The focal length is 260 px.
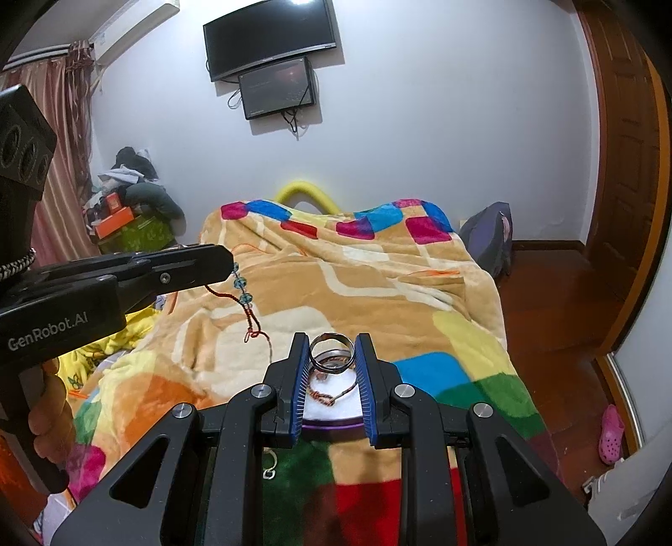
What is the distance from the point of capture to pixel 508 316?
99.8 cm

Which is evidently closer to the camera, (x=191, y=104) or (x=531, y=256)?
(x=191, y=104)

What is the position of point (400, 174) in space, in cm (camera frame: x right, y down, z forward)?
(40.1, -56.8, 130.7)

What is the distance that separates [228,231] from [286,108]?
0.864m

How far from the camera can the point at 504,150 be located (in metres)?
1.093

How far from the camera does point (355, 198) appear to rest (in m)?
1.430

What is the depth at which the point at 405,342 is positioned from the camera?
293mm

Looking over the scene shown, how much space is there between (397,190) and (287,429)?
146.2cm

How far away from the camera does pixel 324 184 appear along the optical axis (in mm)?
1413

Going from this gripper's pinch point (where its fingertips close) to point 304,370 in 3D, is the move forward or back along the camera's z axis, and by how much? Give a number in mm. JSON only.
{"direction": "back", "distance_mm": 33}

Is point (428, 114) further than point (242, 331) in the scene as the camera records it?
Yes

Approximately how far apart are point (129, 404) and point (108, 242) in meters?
1.654

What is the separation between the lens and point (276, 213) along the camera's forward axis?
0.795 m

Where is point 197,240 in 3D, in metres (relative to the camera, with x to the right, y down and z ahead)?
(-0.963, -0.279, 1.742)

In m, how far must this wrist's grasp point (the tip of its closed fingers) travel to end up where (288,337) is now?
0.225

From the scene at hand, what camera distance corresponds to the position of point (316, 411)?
0.210 metres

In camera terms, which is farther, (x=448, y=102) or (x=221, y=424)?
(x=448, y=102)

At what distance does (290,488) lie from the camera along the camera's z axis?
0.163 m

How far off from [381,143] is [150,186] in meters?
1.474

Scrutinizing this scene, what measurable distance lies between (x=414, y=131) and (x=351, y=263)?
1.017 metres

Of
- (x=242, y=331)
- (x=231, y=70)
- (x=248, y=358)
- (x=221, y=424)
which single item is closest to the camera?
(x=221, y=424)

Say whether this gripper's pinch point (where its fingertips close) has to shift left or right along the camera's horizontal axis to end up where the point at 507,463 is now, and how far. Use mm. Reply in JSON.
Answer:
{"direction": "right", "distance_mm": 48}

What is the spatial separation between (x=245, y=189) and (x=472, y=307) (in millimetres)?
1441

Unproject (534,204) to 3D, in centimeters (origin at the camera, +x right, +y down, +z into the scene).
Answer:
(132.1, -46.9, 121.9)

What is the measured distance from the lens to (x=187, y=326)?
36.8 centimetres

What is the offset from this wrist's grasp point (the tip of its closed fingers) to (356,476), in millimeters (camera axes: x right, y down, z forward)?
(23, 126, 36)

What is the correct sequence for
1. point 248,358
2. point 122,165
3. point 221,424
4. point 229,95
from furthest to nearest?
point 122,165 > point 229,95 > point 248,358 > point 221,424
